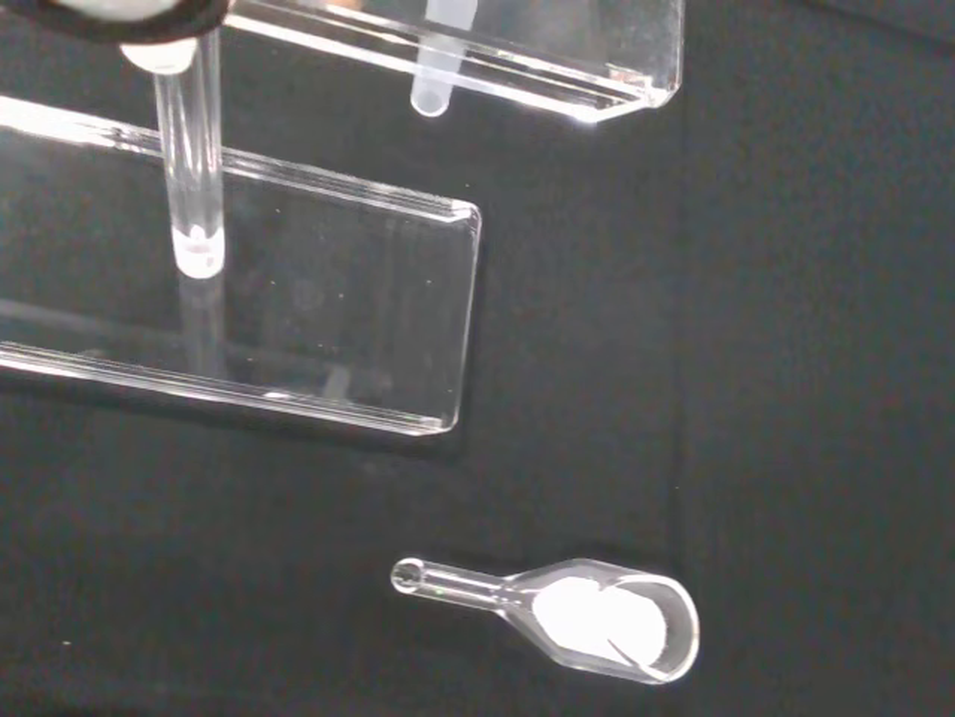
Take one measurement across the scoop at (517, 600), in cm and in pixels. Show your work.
Physical size ≈ 10.6 cm
Edges: (392, 573), (698, 639)
Apparent size = √((698 - 392)² + (639 - 573)²) = 313 px
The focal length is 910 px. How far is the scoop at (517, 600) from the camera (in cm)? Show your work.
Depth = focal length × physical size / apparent size = 910 × 10.6 / 313 = 30.8 cm
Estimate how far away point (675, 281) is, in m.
0.38
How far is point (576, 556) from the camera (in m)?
0.33
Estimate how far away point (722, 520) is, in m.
0.35
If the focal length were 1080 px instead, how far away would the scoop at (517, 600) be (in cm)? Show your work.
Depth = focal length × physical size / apparent size = 1080 × 10.6 / 313 = 36.6 cm
